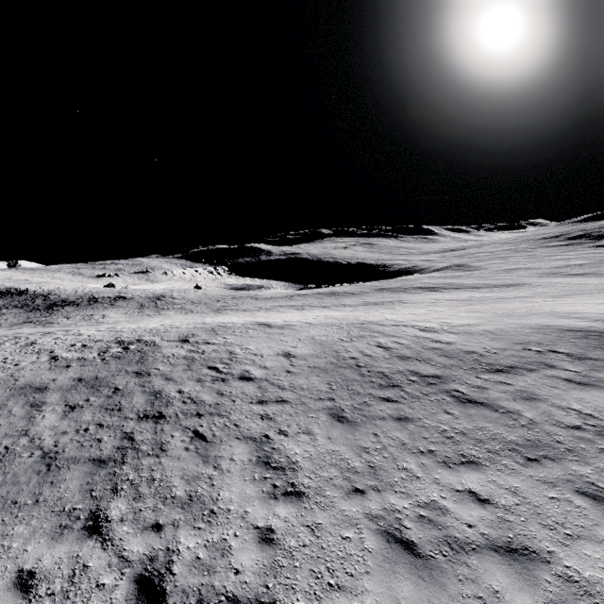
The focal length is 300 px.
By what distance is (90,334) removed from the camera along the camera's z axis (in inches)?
938

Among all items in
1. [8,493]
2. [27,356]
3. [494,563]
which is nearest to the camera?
[494,563]

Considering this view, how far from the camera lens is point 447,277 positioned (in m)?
64.1

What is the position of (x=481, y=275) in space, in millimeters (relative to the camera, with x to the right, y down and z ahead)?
(38137, -5706, 64062)

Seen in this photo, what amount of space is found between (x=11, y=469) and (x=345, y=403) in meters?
9.43

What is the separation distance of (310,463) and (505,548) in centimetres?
395

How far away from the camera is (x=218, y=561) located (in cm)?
517

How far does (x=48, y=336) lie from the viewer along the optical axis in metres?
23.7

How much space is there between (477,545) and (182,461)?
661 centimetres

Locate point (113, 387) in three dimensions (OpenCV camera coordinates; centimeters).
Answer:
(-786, 357, 1261)

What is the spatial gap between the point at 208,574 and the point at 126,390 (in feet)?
30.3

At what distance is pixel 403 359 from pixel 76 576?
39.5ft

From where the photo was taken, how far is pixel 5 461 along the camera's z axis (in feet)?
27.4

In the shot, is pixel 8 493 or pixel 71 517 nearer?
pixel 71 517

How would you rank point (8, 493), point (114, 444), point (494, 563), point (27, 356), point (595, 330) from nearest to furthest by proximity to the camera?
point (494, 563), point (8, 493), point (114, 444), point (595, 330), point (27, 356)

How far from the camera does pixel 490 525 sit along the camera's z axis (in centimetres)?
541

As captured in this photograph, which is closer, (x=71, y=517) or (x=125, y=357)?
(x=71, y=517)

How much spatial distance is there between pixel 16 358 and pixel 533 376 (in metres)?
25.8

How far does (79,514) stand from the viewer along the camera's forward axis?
6406 mm

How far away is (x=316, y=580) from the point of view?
472cm

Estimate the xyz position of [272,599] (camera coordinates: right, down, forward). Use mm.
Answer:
(-444, 4444, 4508)

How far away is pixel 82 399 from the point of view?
38.4 ft

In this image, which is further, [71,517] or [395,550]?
[71,517]
